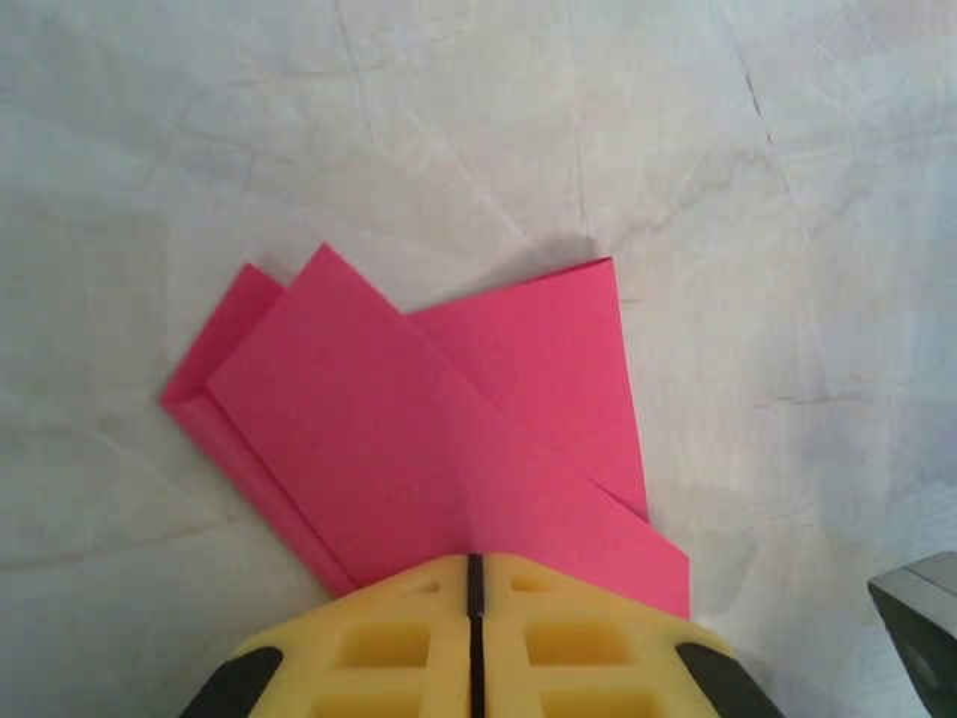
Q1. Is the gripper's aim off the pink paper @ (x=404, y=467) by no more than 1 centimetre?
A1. No

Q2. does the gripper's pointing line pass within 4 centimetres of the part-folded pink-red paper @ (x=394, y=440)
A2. Yes

